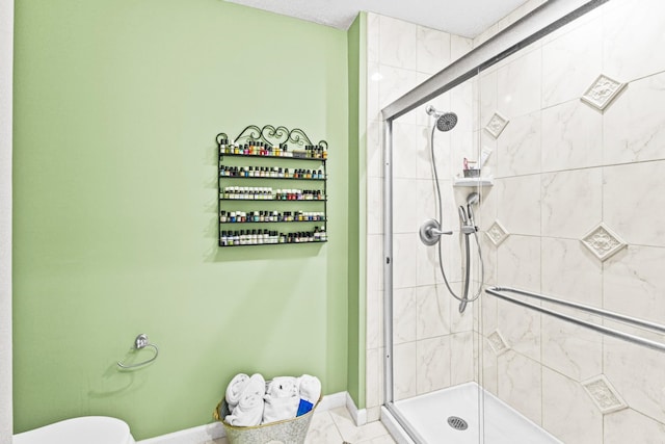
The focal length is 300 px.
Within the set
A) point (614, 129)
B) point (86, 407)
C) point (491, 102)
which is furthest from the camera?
point (86, 407)

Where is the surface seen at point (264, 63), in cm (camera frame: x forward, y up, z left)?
(171, 88, 38)

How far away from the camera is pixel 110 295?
4.79 ft

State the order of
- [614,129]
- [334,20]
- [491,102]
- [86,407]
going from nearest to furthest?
[614,129]
[491,102]
[86,407]
[334,20]

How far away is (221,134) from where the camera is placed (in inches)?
63.7

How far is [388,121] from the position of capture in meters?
1.78

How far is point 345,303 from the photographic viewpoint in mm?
1892

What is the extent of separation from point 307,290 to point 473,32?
1.92m

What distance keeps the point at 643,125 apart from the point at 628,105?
69 mm

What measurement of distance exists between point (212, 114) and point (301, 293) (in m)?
1.10

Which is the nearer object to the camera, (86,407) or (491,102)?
(491,102)

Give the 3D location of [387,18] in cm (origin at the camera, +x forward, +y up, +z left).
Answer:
(180, 120, -32)

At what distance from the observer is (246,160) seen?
5.48 feet

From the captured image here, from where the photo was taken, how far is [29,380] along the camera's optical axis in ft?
4.44

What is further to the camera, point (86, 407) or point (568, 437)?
point (86, 407)

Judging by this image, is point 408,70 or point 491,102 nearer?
point 491,102

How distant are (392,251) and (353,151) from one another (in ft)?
2.07

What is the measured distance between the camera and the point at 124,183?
1.47m

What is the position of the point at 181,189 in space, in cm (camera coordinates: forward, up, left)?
(156, 16, 77)

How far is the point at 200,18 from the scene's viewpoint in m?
1.59

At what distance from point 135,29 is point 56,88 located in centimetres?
45

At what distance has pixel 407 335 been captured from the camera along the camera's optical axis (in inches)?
66.1

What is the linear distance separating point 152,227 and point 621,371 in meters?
1.90
